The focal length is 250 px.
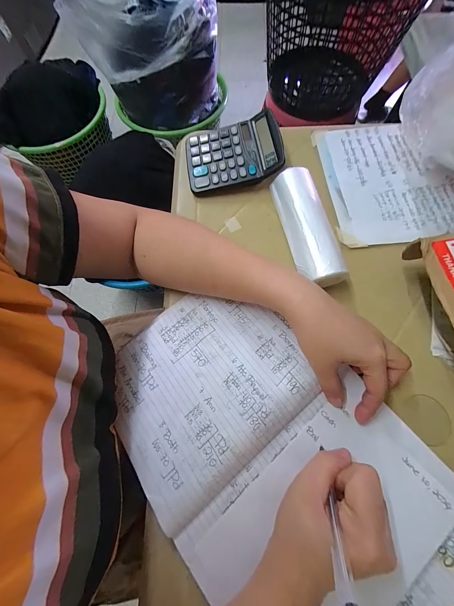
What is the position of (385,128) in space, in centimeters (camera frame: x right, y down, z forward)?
(26.2, -29.1, 40.7)

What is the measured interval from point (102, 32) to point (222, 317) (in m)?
1.007

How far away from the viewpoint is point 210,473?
26.6 centimetres

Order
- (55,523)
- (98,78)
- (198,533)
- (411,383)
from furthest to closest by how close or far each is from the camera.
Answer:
(98,78), (411,383), (198,533), (55,523)

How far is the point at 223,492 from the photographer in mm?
274

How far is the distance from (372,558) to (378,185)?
415 millimetres

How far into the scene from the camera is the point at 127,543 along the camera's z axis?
0.365 meters

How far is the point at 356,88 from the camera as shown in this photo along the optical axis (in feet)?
2.343

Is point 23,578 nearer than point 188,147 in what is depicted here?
Yes

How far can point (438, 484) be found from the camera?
27.2 centimetres

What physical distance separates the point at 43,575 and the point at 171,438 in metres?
0.127

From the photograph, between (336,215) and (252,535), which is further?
(336,215)

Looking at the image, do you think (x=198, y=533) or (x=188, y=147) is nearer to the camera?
(x=198, y=533)

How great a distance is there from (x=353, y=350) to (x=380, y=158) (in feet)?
1.082

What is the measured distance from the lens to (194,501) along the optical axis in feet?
0.868

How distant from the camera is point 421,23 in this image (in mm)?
824

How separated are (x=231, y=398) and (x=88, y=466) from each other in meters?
0.142

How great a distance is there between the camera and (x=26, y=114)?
0.967 meters

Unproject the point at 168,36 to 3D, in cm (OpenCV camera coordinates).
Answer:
(-16.9, -76.7, 65.7)

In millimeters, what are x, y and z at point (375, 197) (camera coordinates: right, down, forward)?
(217, -158, 370)

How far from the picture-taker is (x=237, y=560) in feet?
0.852

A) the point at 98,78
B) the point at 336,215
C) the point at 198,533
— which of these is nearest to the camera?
the point at 198,533

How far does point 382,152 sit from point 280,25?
2.076 feet
